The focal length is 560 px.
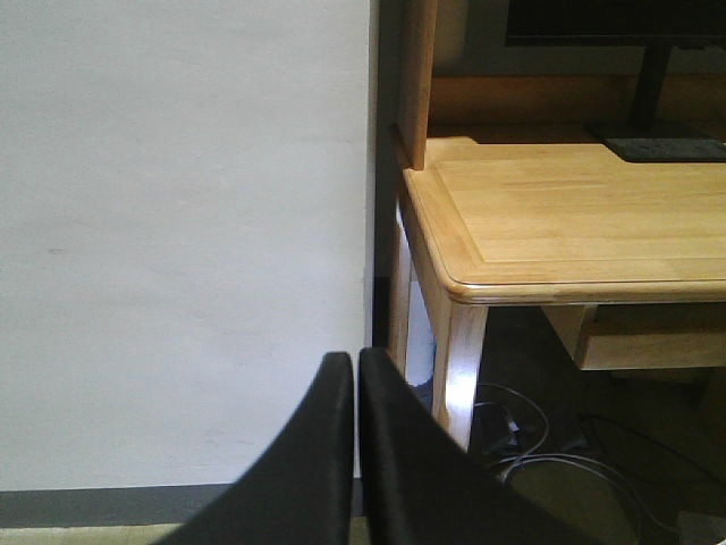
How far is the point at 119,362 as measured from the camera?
2.943ft

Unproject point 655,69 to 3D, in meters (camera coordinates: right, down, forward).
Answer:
(0.436, -0.256, 0.819)

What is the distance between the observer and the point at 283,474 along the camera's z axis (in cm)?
7.4

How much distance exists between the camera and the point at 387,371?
10.6 centimetres

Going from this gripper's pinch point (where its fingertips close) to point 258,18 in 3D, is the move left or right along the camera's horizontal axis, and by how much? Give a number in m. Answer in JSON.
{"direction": "left", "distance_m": 0.112}

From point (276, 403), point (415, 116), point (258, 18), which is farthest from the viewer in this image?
point (276, 403)

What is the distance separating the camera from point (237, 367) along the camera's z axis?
0.918 m

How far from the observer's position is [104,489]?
1027 mm

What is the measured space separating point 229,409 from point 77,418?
25.0cm

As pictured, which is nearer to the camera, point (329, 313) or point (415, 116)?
point (415, 116)

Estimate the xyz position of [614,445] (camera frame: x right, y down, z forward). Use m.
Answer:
(0.603, 0.457, 1.311)

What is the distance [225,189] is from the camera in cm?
77.2

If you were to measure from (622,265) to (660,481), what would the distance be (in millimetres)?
809

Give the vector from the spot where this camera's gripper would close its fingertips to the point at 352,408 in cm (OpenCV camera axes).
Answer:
(0.0, -0.3, -2.7)

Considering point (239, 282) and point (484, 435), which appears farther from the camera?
point (484, 435)

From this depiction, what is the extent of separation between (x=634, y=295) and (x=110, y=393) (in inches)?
31.35

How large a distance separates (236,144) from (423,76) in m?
0.258

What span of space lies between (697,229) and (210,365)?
0.700 meters

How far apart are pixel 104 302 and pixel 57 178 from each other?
7.82 inches

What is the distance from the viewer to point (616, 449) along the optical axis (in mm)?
1275

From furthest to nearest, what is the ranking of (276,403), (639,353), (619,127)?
1. (276,403)
2. (619,127)
3. (639,353)

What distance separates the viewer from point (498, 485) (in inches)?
2.77

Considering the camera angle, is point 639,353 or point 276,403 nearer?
point 639,353

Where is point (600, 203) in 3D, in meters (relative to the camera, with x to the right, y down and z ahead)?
(0.302, -0.053, 0.689)

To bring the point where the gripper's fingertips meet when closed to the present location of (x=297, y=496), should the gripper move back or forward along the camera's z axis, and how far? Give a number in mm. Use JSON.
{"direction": "back", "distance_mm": 53}

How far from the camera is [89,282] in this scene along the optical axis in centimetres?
82.6

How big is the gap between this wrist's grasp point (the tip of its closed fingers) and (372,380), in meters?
0.019
